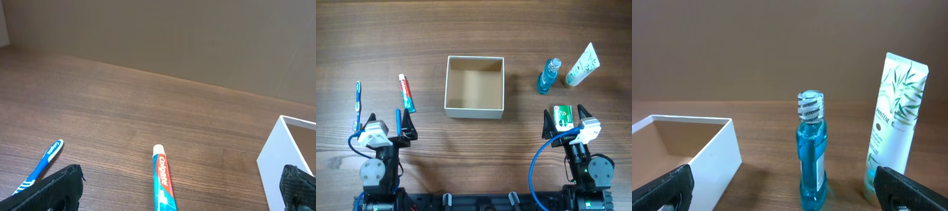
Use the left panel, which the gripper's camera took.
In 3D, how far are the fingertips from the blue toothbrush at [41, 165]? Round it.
approximately 26 cm
